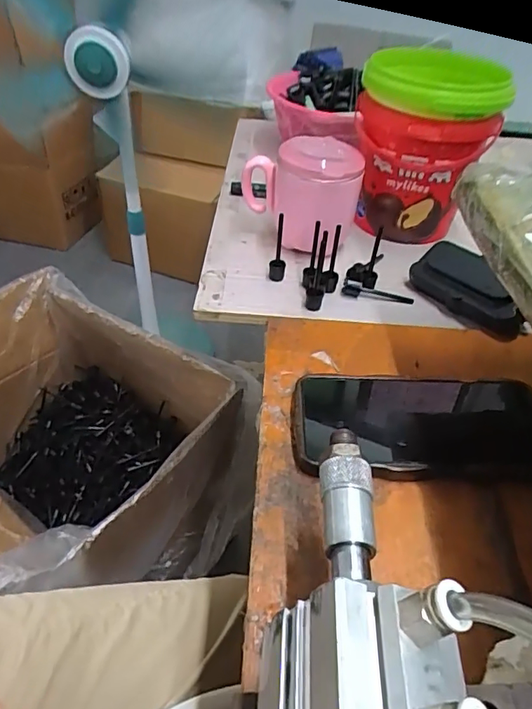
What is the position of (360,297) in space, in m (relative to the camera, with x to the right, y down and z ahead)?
(0.083, -0.050, 0.448)

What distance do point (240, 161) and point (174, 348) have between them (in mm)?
286

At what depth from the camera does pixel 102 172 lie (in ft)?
5.04

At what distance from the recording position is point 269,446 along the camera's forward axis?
32.6 cm

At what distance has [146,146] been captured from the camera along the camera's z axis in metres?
1.61

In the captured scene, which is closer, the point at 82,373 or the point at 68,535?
the point at 68,535

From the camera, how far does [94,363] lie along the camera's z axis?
1024 millimetres

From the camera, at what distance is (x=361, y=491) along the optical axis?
0.22 m

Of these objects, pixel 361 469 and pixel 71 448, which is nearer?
pixel 361 469

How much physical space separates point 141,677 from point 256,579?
0.19 meters

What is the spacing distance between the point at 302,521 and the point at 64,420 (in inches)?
30.81

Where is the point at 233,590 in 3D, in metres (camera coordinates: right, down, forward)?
(-0.029, 0.212, 0.458)

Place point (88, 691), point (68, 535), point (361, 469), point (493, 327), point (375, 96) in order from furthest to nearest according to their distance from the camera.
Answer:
point (68, 535) → point (375, 96) → point (493, 327) → point (88, 691) → point (361, 469)

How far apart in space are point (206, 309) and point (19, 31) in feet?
4.56

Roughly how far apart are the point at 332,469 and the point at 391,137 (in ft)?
1.19

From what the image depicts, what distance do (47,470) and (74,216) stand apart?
3.724 feet

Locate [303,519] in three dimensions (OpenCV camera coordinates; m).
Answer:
(0.021, 0.094, 0.289)

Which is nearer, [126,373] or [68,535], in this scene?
[68,535]

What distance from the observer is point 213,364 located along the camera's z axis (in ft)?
2.60

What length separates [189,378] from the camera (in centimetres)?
81.2

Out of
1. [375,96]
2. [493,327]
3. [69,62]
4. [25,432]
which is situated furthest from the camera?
[25,432]

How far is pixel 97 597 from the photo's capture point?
1.372ft

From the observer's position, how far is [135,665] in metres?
0.38
